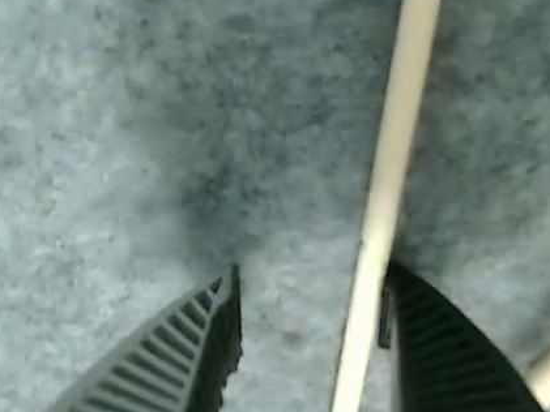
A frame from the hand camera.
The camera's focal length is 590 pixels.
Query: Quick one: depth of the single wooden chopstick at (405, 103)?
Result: The depth is 10.5 cm.
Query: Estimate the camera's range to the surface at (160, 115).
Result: That's 10.9 cm.
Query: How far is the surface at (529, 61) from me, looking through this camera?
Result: Roughly 10.2 cm from the viewpoint.
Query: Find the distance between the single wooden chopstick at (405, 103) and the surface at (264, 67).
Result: Roughly 2.6 cm.
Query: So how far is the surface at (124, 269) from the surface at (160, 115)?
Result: Just about 3.7 cm.
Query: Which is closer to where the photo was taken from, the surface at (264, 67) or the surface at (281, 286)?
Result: The surface at (264, 67) is closest.
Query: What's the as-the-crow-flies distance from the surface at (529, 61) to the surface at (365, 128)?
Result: Best guess: 3.1 cm.
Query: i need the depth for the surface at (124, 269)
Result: Approximately 12.7 cm.
